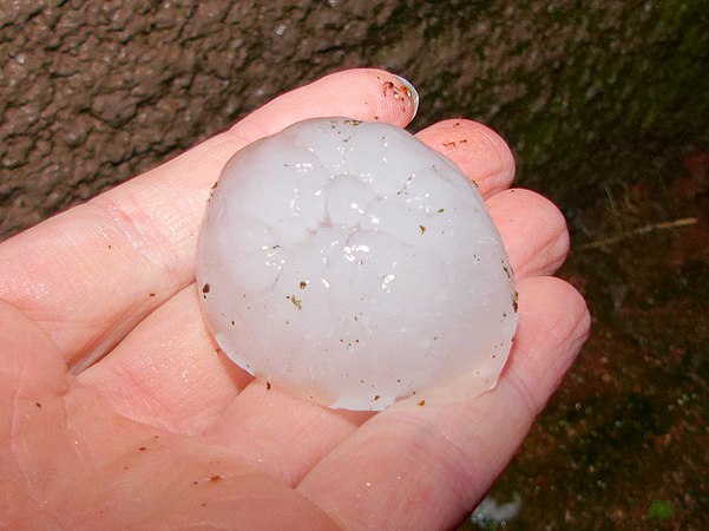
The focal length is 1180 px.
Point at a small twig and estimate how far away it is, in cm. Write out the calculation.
Pixel: (638, 233)
Opposite edges: (576, 248), (698, 218)
Size in pixels = sqrt((698 - 576)^2 + (248 - 218)^2) = 126 px
Real size ≈ 3.1 cm
Depth = focal length * real size / size in pixels = 1180 * 3.1 / 126 = 29.0 cm
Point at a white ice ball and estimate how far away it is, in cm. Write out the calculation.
Pixel: (355, 267)
Opposite edges: (211, 194), (509, 347)
Size in pixels = sqrt((509 - 211)^2 + (347 - 194)^2) = 335 px
Real size ≈ 5.3 cm
Depth = focal length * real size / size in pixels = 1180 * 5.3 / 335 = 18.7 cm
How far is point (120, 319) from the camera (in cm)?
20.0
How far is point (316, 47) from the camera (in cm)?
23.7
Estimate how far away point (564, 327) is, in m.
0.198
